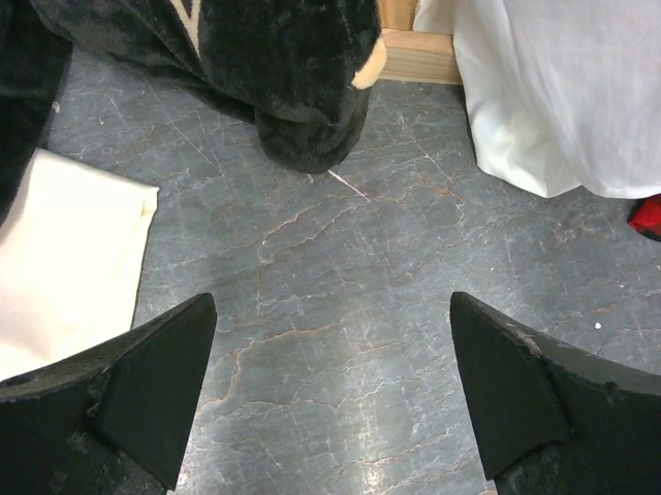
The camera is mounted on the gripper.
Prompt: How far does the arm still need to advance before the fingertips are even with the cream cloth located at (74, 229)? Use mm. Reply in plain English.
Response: Ignoring sideways offset, the cream cloth located at (74, 229) is ahead of the fingertips along the gripper's axis by 121 millimetres.

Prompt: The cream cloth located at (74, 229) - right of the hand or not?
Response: no

